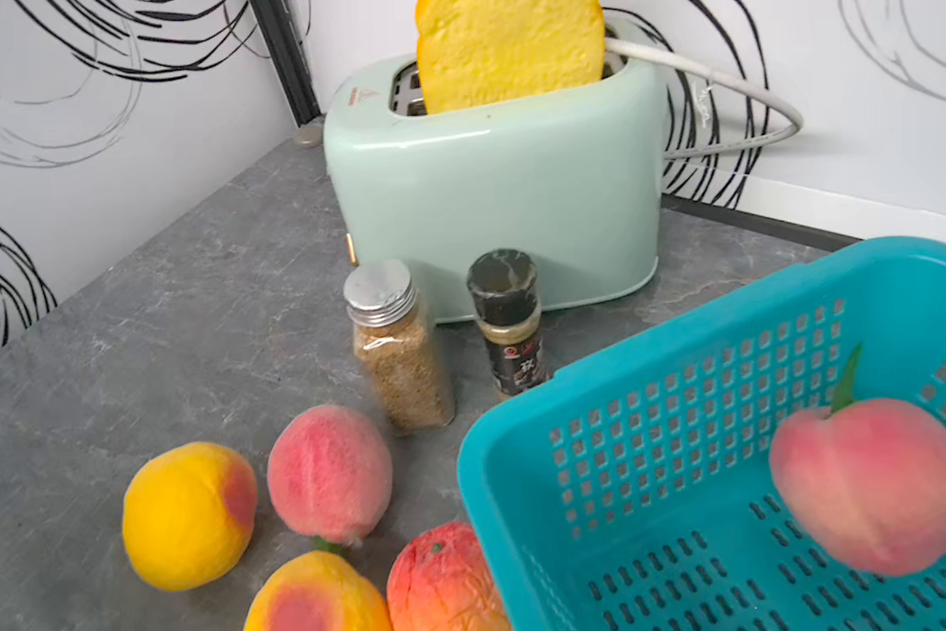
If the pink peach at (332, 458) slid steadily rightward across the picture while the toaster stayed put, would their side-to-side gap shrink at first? Yes.
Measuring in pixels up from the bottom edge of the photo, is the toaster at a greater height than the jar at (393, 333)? Yes.
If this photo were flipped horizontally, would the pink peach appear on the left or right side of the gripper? Right.
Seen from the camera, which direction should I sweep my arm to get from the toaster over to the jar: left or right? Left.
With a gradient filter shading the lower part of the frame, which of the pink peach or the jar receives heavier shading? The pink peach.
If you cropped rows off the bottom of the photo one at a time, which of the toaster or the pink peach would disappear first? The pink peach.
